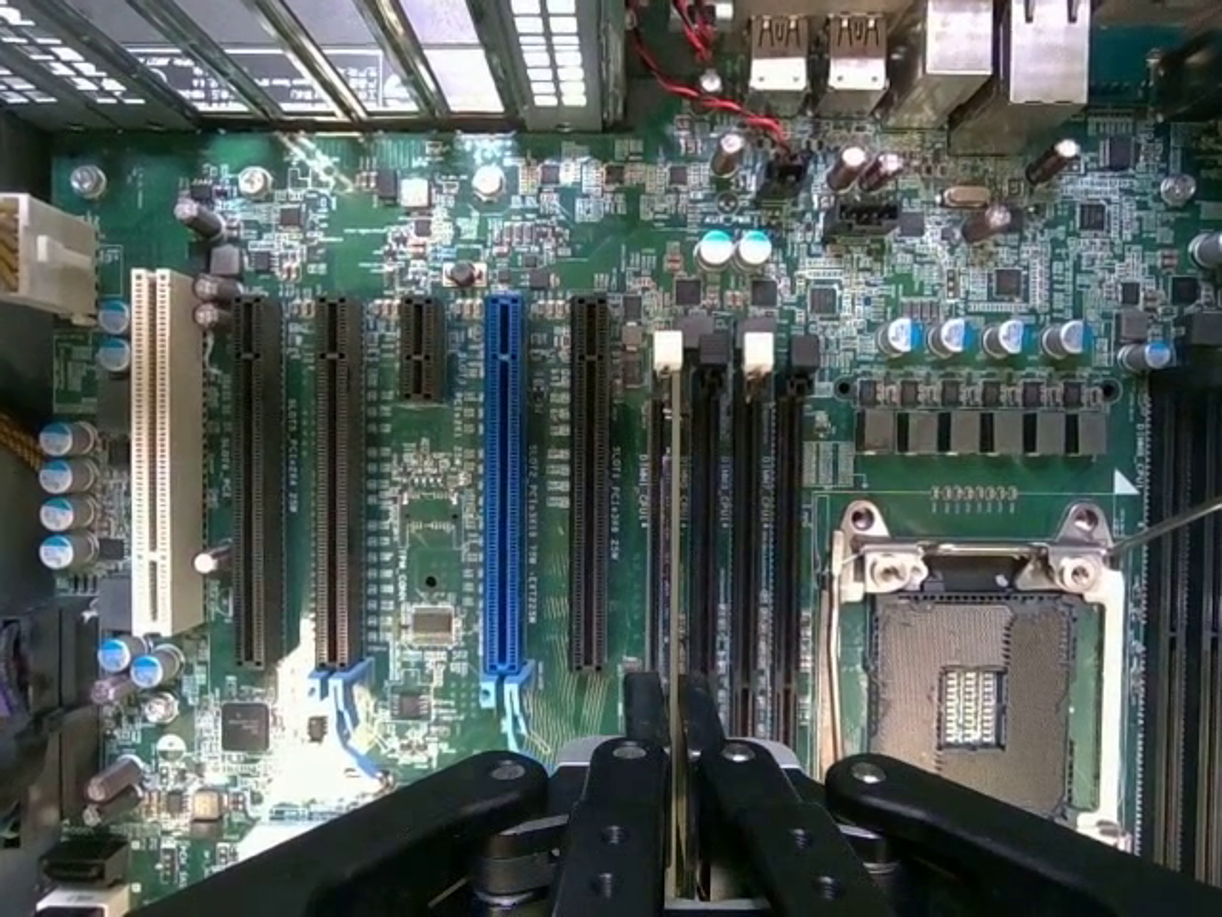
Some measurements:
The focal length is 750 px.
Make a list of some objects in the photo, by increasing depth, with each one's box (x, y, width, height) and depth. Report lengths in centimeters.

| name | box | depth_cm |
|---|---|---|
| red wire | [672, 0, 40, 63] | 15.2 |
| red wire | [630, 29, 159, 120] | 16.2 |
| white plastic connector | [741, 332, 34, 46] | 16.7 |
| white plastic connector | [0, 193, 97, 130] | 16.8 |
| white plastic connector | [653, 331, 31, 43] | 16.9 |
| white plastic connector | [132, 269, 72, 367] | 17.1 |
| green computer motherboard | [55, 111, 1163, 791] | 18.5 |

